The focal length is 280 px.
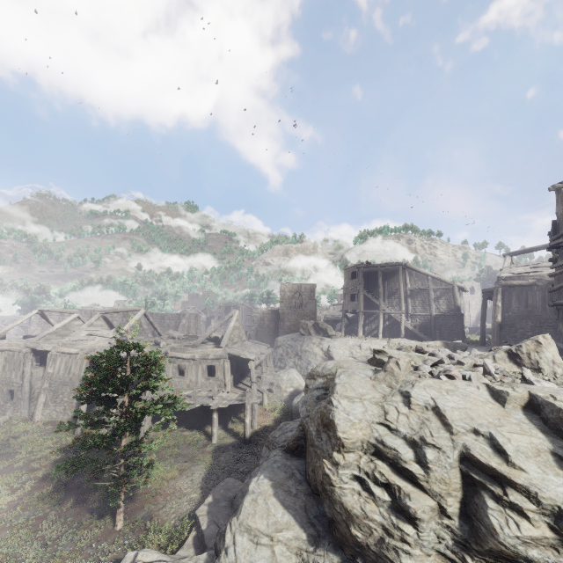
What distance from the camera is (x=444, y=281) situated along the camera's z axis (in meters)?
30.8

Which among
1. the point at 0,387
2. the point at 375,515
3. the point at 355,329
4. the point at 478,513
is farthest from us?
the point at 355,329

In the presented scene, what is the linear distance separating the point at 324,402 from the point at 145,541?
8.92m

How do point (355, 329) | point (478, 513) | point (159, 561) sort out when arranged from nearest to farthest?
point (478, 513)
point (159, 561)
point (355, 329)

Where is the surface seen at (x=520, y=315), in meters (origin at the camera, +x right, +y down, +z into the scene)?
(17.50, 2.48, 20.62)

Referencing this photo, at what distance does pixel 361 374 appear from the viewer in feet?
30.0

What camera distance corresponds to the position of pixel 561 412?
632 cm

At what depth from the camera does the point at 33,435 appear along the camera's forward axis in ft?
64.1

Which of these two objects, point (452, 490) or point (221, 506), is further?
point (221, 506)

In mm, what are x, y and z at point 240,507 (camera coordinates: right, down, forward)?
(-1266, 6982, 8711)

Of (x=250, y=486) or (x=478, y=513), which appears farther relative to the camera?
(x=250, y=486)

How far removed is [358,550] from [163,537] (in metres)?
7.87

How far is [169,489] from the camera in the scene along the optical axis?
44.4 ft

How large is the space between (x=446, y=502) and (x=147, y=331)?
128 ft

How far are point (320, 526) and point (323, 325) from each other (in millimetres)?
24180

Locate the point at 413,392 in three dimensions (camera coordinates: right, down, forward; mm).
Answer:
(3615, 3059, 7738)

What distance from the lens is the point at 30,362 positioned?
75.9ft

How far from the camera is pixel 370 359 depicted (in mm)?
11141

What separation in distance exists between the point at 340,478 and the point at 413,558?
1.94 metres

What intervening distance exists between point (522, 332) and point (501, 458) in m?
19.3

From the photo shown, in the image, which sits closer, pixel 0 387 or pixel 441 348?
pixel 441 348

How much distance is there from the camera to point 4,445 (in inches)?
717

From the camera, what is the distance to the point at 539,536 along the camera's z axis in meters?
5.25
